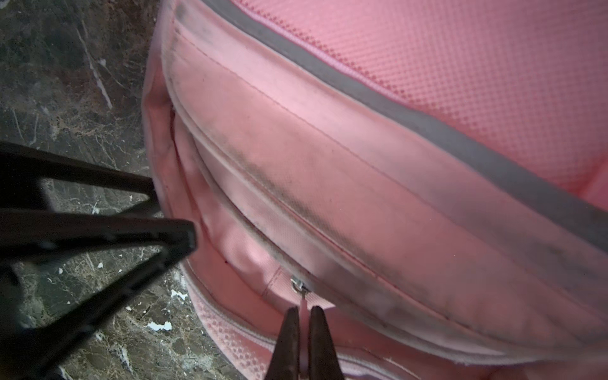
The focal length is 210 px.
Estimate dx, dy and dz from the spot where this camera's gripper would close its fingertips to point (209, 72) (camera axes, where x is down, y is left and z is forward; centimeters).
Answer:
(-10.3, 4.0, 0.1)

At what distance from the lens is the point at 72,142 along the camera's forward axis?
0.753 ft

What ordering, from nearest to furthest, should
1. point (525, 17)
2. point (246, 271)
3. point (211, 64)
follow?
point (525, 17), point (211, 64), point (246, 271)

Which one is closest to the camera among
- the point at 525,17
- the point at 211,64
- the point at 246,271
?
the point at 525,17

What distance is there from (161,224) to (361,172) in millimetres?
86

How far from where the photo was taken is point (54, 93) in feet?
0.76

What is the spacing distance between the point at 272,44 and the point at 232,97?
2.6cm

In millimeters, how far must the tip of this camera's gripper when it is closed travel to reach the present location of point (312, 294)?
19

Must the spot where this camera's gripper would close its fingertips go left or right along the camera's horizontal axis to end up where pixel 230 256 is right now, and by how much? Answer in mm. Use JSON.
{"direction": "left", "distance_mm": 43}

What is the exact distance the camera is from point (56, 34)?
8.75 inches

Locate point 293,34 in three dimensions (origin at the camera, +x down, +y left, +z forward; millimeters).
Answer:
(-58, 3, 81)

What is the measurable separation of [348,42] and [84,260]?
0.33 metres

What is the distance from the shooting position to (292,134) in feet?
0.28

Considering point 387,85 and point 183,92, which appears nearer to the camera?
point 387,85

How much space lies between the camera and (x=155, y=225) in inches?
3.51

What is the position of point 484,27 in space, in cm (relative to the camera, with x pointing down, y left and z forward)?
(-4.8, -5.6, 6.5)

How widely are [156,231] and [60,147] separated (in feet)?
0.85

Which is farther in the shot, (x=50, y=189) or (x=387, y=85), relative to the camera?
(x=50, y=189)

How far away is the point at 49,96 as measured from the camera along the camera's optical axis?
0.23 meters

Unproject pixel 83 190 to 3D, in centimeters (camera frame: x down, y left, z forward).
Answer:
(-0.7, 23.7, 23.1)

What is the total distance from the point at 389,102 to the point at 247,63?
60mm

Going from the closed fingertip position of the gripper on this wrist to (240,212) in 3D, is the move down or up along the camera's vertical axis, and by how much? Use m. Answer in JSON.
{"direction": "up", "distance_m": 0.042}

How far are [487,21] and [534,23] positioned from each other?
0.01 metres

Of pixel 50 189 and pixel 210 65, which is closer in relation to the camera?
pixel 210 65

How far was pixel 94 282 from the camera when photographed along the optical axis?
23.8cm

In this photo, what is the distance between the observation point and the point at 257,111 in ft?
0.29

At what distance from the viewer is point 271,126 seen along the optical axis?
8.9cm
